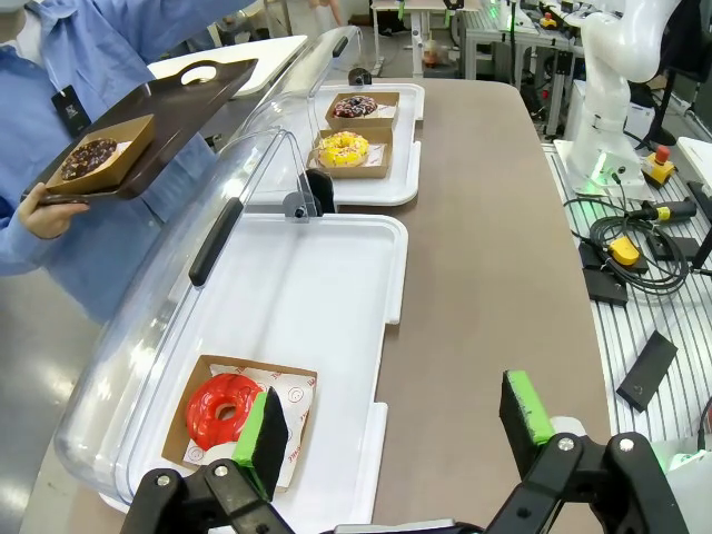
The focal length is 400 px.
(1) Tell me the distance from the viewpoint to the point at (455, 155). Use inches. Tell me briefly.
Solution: Looking through the camera, the point at (455, 155) is about 29.8 in away.
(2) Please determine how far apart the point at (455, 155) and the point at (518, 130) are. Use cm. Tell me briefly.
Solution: Going straight from the point at (455, 155) to the point at (518, 130) covers 22.0 cm.
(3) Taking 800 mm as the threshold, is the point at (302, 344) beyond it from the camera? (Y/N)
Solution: N
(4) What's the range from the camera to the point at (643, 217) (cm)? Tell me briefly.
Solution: The point at (643, 217) is at a depth of 80.5 cm.
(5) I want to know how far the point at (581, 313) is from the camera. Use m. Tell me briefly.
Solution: The point at (581, 313) sits 0.484 m from the camera.
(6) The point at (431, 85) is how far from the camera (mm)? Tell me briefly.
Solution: From the lens, the point at (431, 85) is about 1013 mm away.
